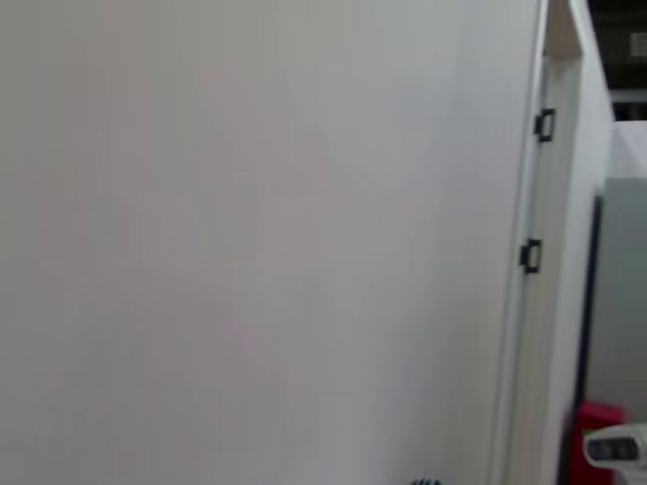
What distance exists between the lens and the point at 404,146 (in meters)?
0.770

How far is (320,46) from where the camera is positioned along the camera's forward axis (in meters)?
0.567

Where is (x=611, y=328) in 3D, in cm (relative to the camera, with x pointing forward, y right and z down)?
(230.6, 109.3, 31.3)

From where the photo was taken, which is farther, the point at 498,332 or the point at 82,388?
the point at 498,332

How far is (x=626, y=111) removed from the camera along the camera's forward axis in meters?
4.222

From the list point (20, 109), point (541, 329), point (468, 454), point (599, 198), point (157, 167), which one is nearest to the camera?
point (20, 109)

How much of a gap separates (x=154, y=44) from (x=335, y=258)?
0.306 m

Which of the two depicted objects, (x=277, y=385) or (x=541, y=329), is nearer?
(x=277, y=385)

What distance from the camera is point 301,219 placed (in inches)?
22.40

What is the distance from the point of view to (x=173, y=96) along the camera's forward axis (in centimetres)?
41.0

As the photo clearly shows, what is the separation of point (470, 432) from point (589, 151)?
1.362m

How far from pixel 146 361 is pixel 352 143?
0.331 meters

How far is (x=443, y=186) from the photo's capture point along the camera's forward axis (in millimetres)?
908

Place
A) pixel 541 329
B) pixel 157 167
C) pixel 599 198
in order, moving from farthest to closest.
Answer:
pixel 599 198, pixel 541 329, pixel 157 167

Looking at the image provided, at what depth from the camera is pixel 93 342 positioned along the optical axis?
375 mm

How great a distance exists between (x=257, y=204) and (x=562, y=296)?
5.388 ft

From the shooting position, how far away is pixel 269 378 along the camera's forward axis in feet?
1.801

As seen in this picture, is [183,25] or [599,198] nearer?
[183,25]

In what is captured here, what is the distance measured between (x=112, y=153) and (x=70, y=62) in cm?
5.6

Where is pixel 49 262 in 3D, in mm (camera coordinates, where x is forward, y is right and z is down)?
(343, -147, 10)

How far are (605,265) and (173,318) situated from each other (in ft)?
7.416

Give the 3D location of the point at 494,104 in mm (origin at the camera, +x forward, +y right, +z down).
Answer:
(1090, 314, -247)

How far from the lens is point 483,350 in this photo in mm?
1190
